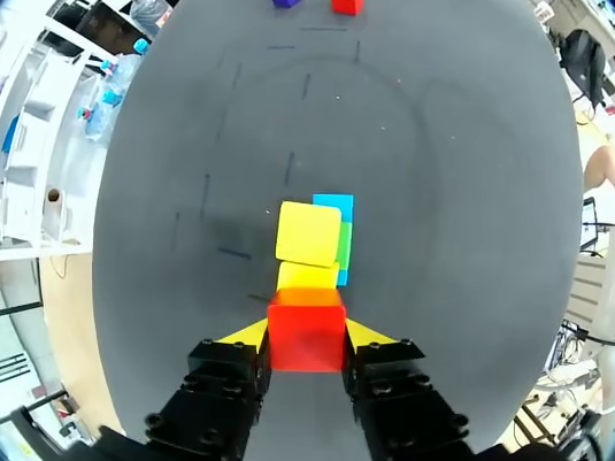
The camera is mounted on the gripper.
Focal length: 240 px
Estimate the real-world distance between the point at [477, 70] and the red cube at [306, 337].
Around 317mm

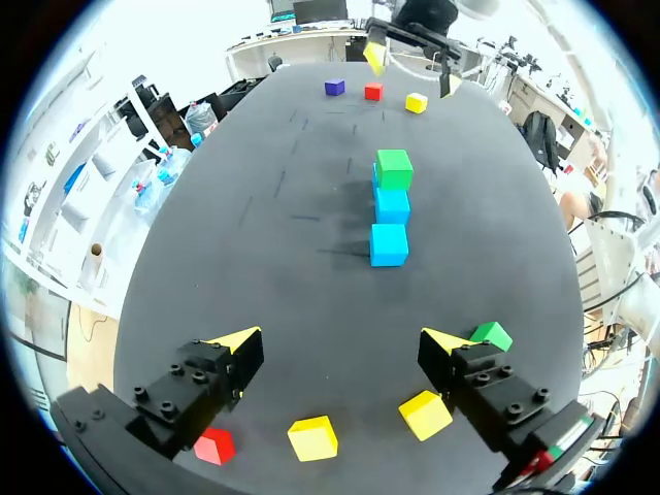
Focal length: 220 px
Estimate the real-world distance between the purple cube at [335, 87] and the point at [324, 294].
Around 402mm

